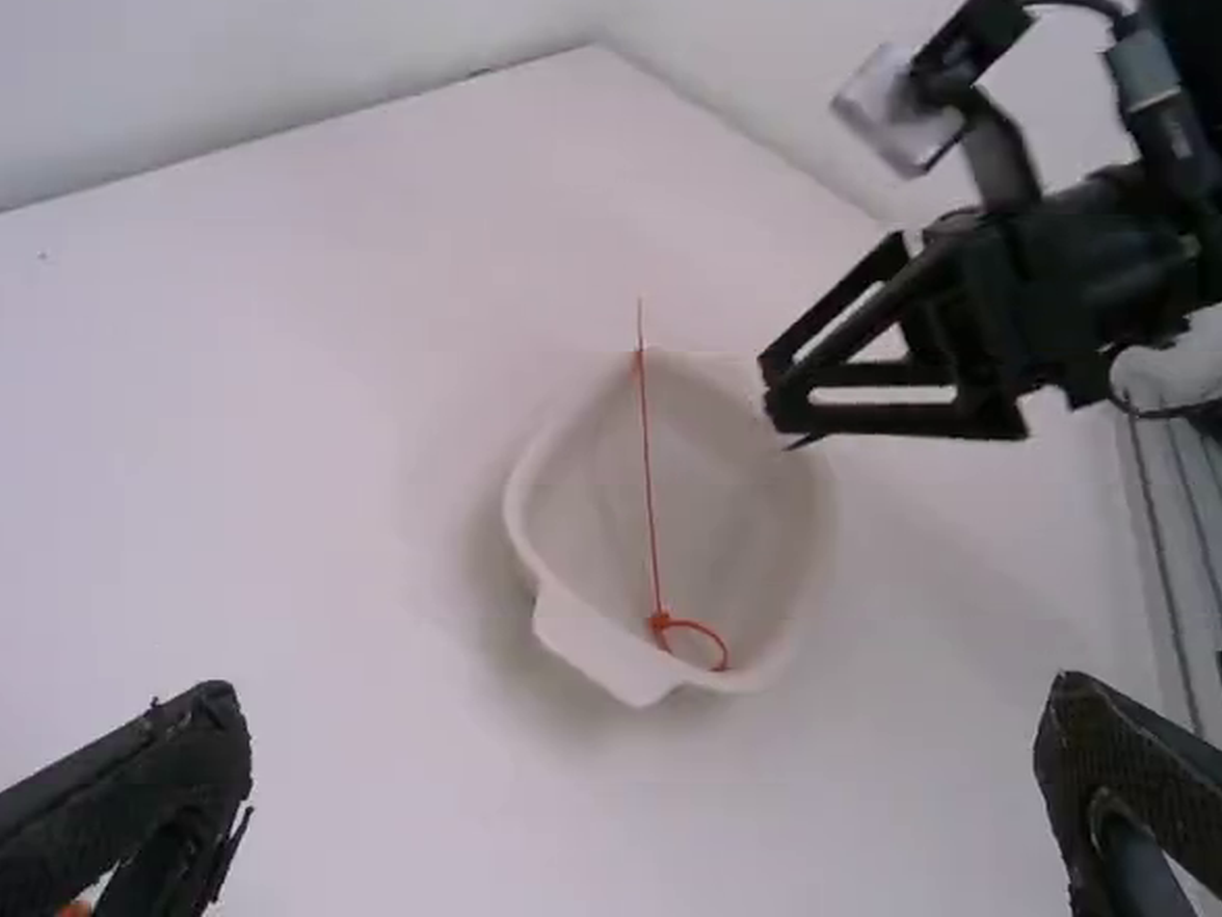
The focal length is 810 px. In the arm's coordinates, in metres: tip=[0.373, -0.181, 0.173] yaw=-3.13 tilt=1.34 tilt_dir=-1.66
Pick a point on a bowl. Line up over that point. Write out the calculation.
Bowl: at (582, 637)
Spot straight below the gripper: below the picture
Offset right in the picture ~ 0.042 m
Offset up in the picture ~ 0.130 m
Picture right, in the arm's axes = (cos(yaw), sin(yaw)) = (cos(-3.13), sin(-3.13)) = (-1.000, -0.012)
Picture up, in the arm's axes = (-sin(yaw), cos(yaw)) = (0.012, -1.000)
Move = offset right * picture right + offset up * picture up = 0.042 * (-1.000, -0.012) + 0.130 * (0.012, -1.000) = (-0.040, -0.131) m
Target = tip + move = (0.373, -0.181) + (-0.040, -0.131) = (0.333, -0.312) m
Length of the move = sqrt((-0.040)**2 + (-0.131)**2) = 0.137 m
Already lined up (within 0.02 m)? 0.137 >= 0.02, so no
